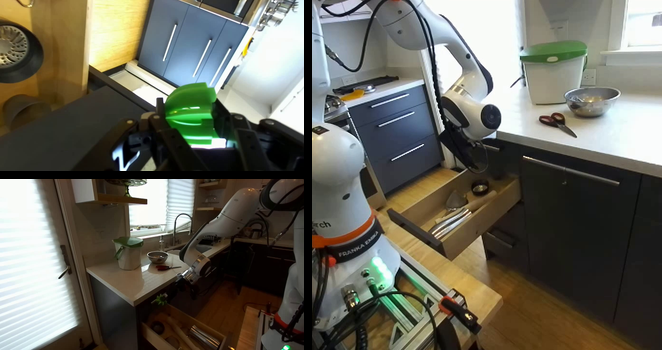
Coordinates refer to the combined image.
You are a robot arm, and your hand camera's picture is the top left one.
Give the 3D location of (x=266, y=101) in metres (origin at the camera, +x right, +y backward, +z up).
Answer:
(1.492, -2.305, -0.204)

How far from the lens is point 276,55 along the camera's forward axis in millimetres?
2047

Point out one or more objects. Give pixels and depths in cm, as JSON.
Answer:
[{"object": "wooden drawer wall", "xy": [68, 43], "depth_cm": 30.2}]

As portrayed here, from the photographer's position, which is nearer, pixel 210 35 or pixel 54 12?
pixel 54 12

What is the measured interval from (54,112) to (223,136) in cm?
23.1

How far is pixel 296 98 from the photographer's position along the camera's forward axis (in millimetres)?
2018

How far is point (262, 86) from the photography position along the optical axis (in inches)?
88.67

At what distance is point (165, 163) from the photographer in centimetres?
8.4

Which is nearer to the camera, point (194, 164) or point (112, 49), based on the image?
point (194, 164)

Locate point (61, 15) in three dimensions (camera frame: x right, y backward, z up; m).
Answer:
(-0.150, -0.286, 0.116)

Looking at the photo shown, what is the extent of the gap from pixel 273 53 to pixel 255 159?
2.44m

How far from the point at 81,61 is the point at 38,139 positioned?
0.14 metres

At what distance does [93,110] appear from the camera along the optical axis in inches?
10.65

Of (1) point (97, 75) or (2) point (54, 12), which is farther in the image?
(1) point (97, 75)

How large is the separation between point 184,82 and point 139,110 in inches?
53.09

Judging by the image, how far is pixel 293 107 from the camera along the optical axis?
2064 mm

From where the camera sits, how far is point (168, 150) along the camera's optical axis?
0.09 metres

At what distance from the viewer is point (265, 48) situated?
2.06 meters
